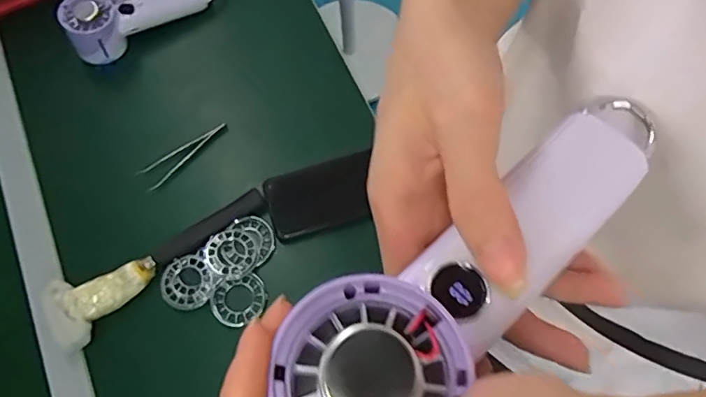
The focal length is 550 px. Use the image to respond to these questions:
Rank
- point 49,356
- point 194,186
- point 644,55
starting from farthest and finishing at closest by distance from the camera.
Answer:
point 194,186, point 49,356, point 644,55

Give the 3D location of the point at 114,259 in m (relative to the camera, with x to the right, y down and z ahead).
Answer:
(-0.255, 0.065, 0.589)

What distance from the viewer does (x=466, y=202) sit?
0.189 metres

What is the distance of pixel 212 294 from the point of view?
0.587m

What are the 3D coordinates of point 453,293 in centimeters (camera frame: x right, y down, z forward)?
(3.5, 3.3, 19.4)

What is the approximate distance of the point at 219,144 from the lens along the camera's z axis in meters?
0.665

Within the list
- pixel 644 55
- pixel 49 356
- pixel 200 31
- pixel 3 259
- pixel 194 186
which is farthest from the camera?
pixel 3 259

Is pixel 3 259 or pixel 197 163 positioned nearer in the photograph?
pixel 197 163

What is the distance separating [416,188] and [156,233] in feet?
1.530

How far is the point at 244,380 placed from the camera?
0.539ft

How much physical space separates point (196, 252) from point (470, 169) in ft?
1.544

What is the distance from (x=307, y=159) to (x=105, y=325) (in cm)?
28.2

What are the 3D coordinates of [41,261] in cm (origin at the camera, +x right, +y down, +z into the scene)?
(-33.0, 6.7, 58.4)

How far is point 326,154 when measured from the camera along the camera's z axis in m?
0.646

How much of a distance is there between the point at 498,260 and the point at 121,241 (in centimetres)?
50.8

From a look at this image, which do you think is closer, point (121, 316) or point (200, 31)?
point (121, 316)

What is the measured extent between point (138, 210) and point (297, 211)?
0.585 ft

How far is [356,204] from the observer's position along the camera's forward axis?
2.035ft

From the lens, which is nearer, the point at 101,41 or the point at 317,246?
the point at 317,246

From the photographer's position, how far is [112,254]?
59.0 centimetres

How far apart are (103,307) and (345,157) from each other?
1.001 feet

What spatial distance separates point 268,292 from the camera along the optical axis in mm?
591

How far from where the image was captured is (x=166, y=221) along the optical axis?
615 mm
